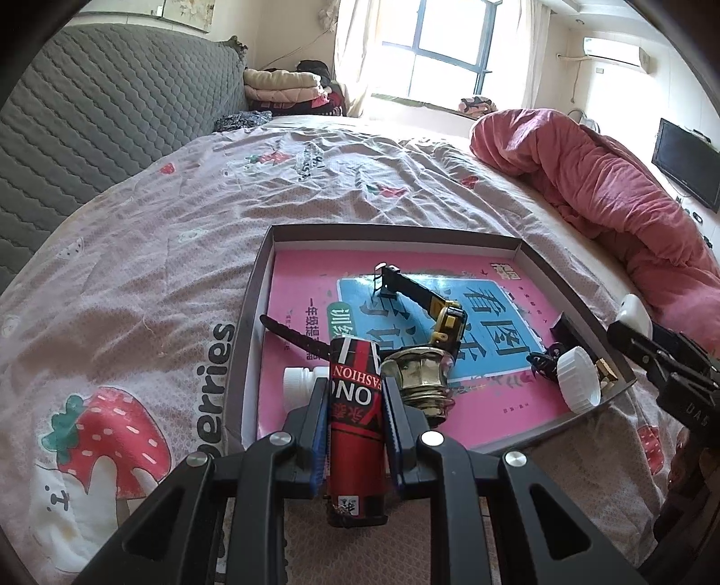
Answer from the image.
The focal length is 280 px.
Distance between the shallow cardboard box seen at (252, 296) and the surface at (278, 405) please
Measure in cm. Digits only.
7.7

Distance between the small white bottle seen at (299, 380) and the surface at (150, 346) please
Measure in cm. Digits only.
12.9

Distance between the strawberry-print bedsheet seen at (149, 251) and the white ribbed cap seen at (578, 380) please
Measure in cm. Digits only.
40.9

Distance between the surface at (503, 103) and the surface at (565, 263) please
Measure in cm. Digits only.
335.4

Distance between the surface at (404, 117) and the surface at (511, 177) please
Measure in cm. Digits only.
211.8

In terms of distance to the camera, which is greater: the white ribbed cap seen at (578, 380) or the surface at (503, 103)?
surface at (503, 103)

